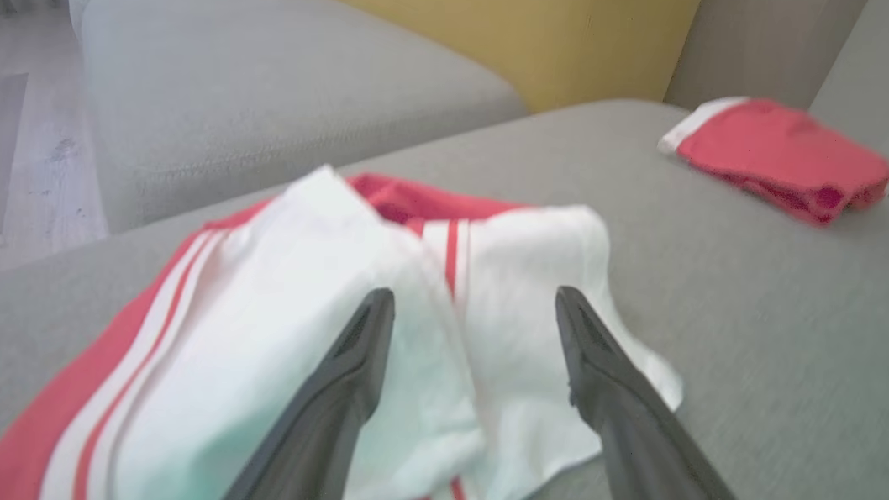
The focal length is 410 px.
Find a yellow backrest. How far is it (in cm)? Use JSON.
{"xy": [570, 15], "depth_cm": 57.9}
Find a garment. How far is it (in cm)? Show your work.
Location: (758, 143)
Edge pixels: (693, 111), (876, 202)
Span in pixels = √((876 - 693)² + (202 - 111)²) = 204 px
True span ≈ 17.0 cm
Depth = focal length × true span / span in pixels = 410 × 17.0 / 204 = 34.2 cm
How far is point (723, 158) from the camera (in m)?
0.35
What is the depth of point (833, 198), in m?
0.29
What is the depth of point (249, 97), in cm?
46.5
